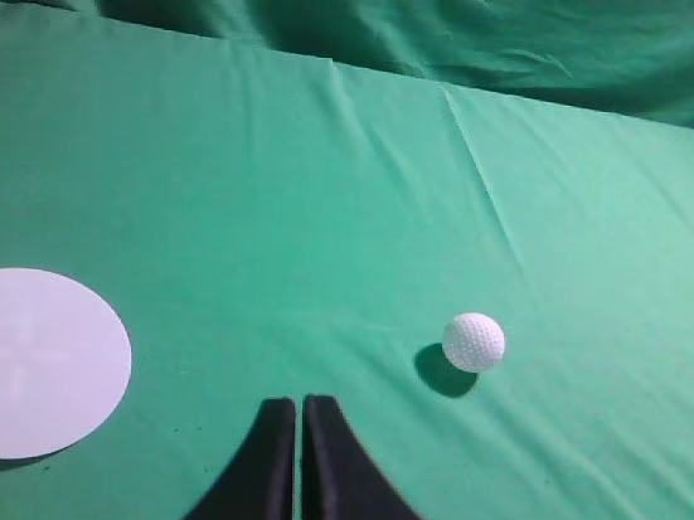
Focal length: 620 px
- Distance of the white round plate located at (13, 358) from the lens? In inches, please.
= 13.5
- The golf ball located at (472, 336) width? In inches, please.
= 1.5
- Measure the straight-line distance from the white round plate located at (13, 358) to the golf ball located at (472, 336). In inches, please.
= 10.9
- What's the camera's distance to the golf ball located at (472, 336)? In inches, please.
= 15.8
